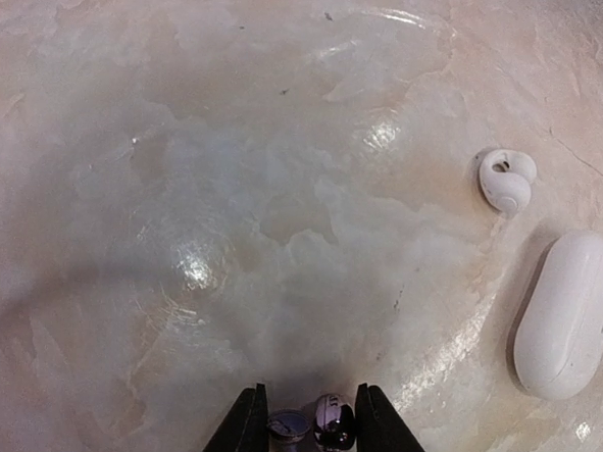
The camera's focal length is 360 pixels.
how far apart the surface at 441,238 and the surface at 180,164
[centimetres] Round it.
They're about 9 cm apart.
Estimate the camera's range to the surface at 413,35. [centimetres] Round it.
About 14 cm from the camera.
depth from camera for the surface at 441,238
[centimetres] Round it.
Maybe 12 cm.
Depth of the surface at 18,377 from the viewer? [centimetres] Round it.
9 cm.
